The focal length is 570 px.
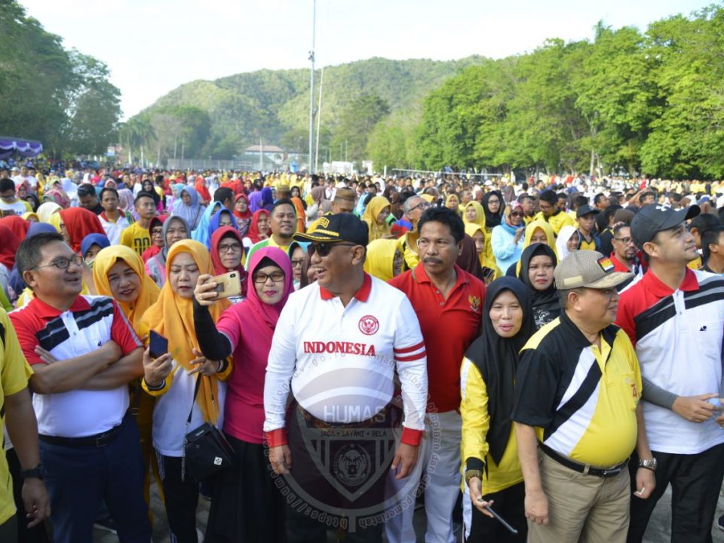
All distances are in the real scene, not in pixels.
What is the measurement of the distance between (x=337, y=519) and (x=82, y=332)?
1.63m

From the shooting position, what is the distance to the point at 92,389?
110 inches

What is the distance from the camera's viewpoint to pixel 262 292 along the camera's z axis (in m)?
3.18

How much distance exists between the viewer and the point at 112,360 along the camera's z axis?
9.39 feet

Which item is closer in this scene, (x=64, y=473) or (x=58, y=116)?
(x=64, y=473)

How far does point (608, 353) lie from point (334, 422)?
1.34m

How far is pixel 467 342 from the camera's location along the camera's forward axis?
3235 mm

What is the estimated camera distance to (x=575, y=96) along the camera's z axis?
148 ft

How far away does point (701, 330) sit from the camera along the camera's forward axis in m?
2.89

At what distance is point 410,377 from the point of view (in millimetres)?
2817

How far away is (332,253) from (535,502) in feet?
4.79

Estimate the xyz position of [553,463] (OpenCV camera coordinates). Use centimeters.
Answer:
(88, 88, 263)

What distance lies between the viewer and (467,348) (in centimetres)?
324

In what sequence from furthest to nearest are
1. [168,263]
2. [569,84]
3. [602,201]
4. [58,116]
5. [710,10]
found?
[58,116], [569,84], [710,10], [602,201], [168,263]

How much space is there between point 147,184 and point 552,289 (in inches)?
447

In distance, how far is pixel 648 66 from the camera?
3761 cm

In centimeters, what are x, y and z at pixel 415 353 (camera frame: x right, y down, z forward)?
(27, 40, 280)

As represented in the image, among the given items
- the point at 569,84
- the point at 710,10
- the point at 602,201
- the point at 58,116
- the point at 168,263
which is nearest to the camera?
the point at 168,263

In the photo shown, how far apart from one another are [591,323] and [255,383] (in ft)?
5.71

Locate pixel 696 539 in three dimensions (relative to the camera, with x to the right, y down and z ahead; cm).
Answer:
(173, 138, 296)

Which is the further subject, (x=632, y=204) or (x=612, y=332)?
(x=632, y=204)

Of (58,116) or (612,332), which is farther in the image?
(58,116)

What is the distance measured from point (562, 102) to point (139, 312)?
46.9 m
